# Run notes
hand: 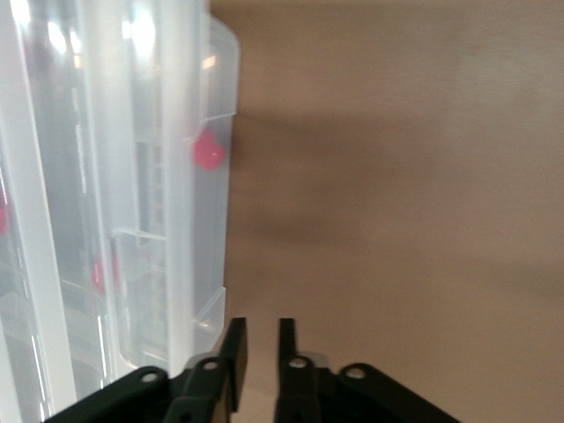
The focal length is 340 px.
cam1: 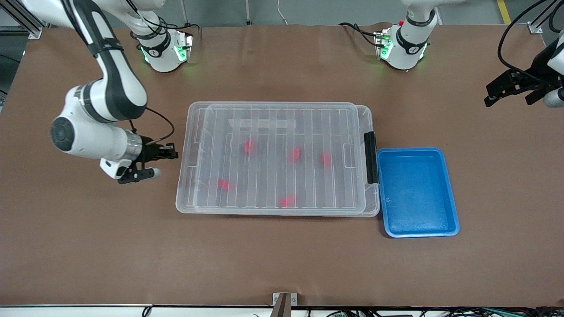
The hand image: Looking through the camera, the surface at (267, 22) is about 289 mm away.
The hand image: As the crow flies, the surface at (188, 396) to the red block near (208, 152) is 239 mm.
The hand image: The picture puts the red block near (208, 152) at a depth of 308 mm.
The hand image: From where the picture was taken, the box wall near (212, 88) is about 291 mm away.
